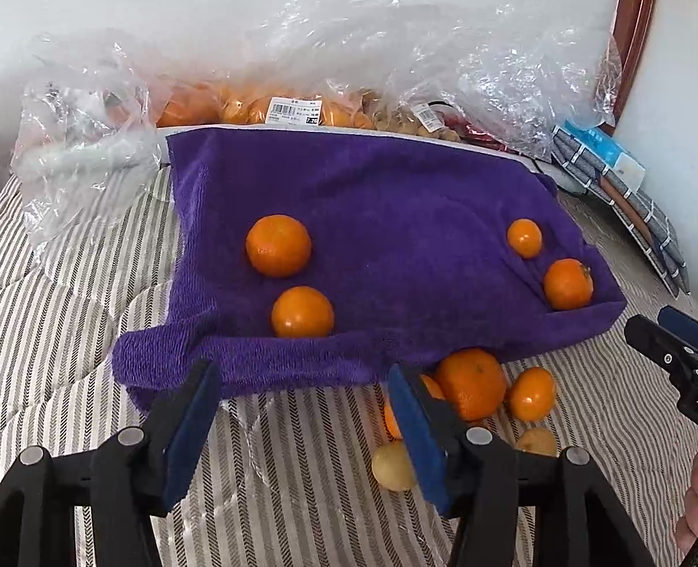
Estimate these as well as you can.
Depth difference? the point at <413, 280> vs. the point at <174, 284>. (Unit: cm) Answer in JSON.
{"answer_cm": 7.8}
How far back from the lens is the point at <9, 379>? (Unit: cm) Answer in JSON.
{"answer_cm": 13.2}
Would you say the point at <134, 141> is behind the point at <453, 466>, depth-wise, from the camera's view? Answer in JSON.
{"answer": true}
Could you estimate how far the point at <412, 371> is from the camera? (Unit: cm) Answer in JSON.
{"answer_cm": 10.9}
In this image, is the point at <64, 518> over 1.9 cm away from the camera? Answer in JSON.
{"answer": true}
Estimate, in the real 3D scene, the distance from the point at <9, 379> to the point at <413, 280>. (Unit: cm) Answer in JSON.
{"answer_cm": 27.4}
